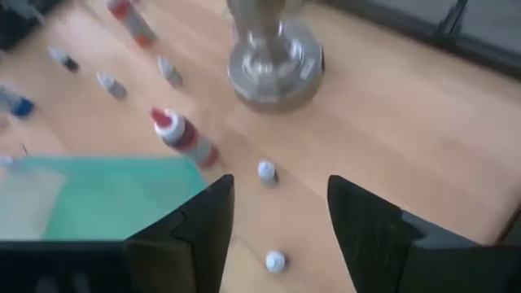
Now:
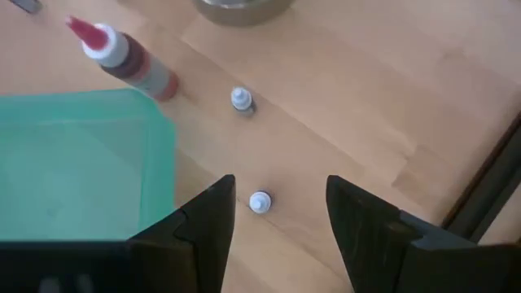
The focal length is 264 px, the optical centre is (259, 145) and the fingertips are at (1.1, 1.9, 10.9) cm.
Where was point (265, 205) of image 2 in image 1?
[279, 264]
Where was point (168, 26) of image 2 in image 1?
[215, 109]
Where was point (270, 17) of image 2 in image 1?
[296, 108]
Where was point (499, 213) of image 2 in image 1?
out of view
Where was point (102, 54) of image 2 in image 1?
[166, 132]
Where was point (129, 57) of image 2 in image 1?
[184, 134]
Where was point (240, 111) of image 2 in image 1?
[265, 181]
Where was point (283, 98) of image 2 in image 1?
[303, 171]
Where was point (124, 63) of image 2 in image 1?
[181, 138]
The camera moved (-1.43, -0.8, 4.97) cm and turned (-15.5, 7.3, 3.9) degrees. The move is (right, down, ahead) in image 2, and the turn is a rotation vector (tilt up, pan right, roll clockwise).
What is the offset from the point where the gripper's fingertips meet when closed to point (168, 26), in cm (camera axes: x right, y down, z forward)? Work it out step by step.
Same point in image 1: (215, 109)
Lens distortion: small, but there's too little parallax to triangulate reliably
Depth by eye ≈ 29.2 cm
Right of the camera ≈ -10.2 cm
Down from the camera ≈ -13.3 cm
Offset = (right, down, depth) − fingertips = (-10.2, -13.3, 29.2) − (1.1, 1.9, 10.9) = (-11.3, -15.2, 18.3) cm
Would closing now pinch that exact spot? no
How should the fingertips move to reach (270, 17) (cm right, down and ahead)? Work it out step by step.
Same point in image 1: (296, 108)
Lens distortion: small
Corrected for the turn = (296, 108) rotated by (15.5, -7.3, -3.9) degrees = (258, 30)
Disparity in y = 30 − 17 = 13 px
Pixels from centre = 30 − 145 = -115 px
Depth = (focal length × move down − pixels from centre × move ahead) / disparity = (264 × (-0.8) − (-115) × 4.97) / 13 = (-211.2 − (-571.55)) / 13 = 360.35 / 13 = 27.7 cm
Right of the camera = (x − centre x) × depth / focal length = (270 − 259) × 27.7 / 264 = 1.2 cm
Down from the camera = (y − centre y) × depth / focal length = (17 − 145) × 27.7 / 264 = -13.4 cm
Offset = (right, down, depth) − fingertips = (1.2, -13.4, 27.7) − (1.1, 1.9, 10.9) = (0.1, -15.3, 16.8) cm
Would closing now pinch that exact spot? no
